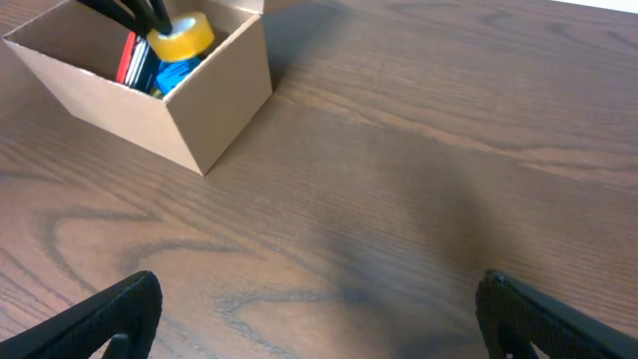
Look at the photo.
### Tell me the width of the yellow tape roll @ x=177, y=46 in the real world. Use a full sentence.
The width of the yellow tape roll @ x=177, y=46 is 3.7 centimetres.

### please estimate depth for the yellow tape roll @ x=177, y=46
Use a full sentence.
From the viewpoint of this photo, the yellow tape roll @ x=177, y=46 is 28.8 centimetres away.

